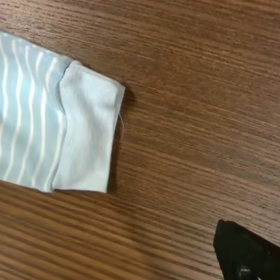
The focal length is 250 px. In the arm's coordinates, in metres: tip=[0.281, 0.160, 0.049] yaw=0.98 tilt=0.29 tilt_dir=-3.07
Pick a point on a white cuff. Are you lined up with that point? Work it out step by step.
White cuff: at (87, 127)
Going straight down, the gripper lands at: (126, 177)
Gap right in the image ≈ -0.023 m
Gap up in the image ≈ 0.029 m
Image right, in the arm's axes = (cos(yaw), sin(yaw)) = (cos(0.98), sin(0.98)) = (0.557, 0.830)
Image up, in the arm's axes = (-sin(yaw), cos(yaw)) = (-0.830, 0.557)
Move = gap right · image right + gap up · image up = -0.023 · (0.557, 0.830) + 0.029 · (-0.830, 0.557) = (-0.037, -0.003) m
Target = tip + move = (0.281, 0.160) + (-0.037, -0.003) = (0.244, 0.157) m
Distance to move = √((-0.037)² + (-0.003)²) = 0.037 m
Lined up (within 0.02 m)? 0.037 ≥ 0.02, so no
